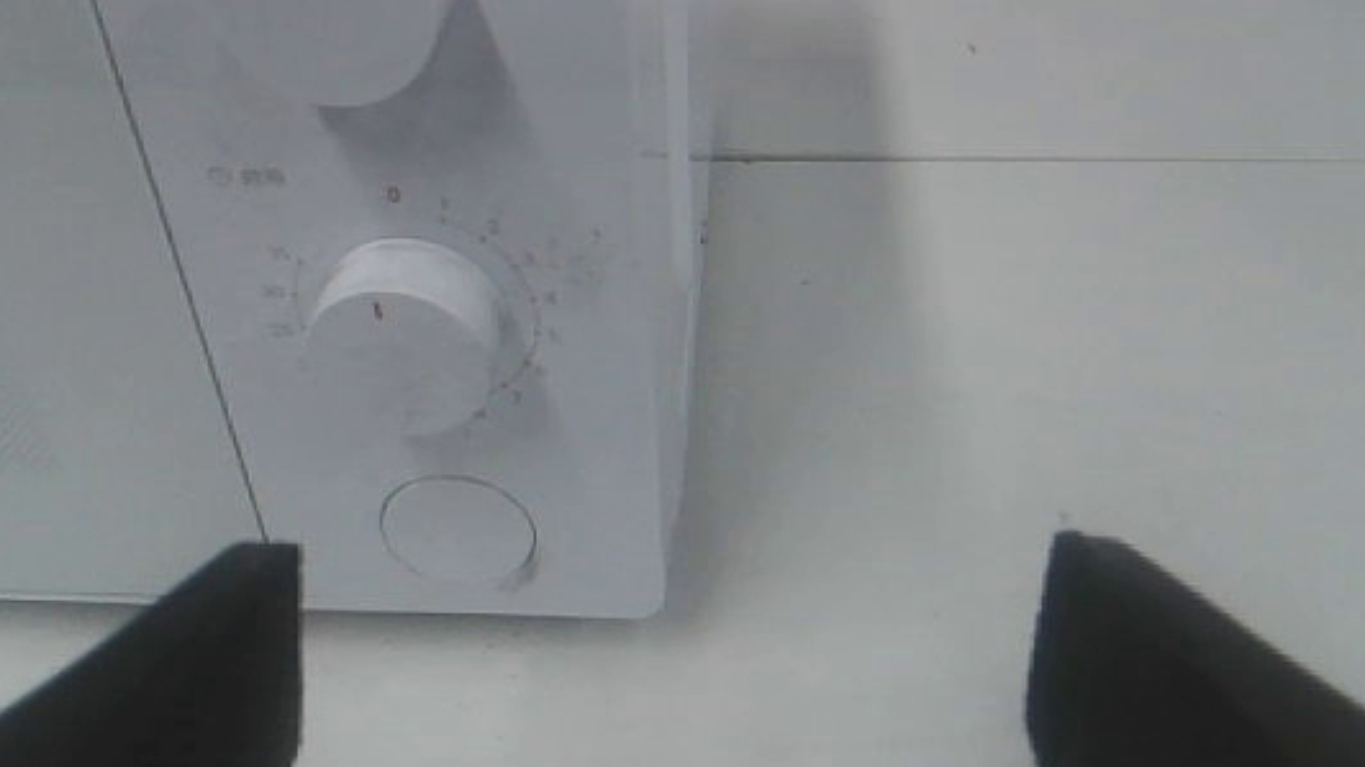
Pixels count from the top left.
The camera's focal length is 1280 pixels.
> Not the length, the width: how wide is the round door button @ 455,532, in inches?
1.4 in.
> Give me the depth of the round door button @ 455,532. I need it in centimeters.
29.2 cm.
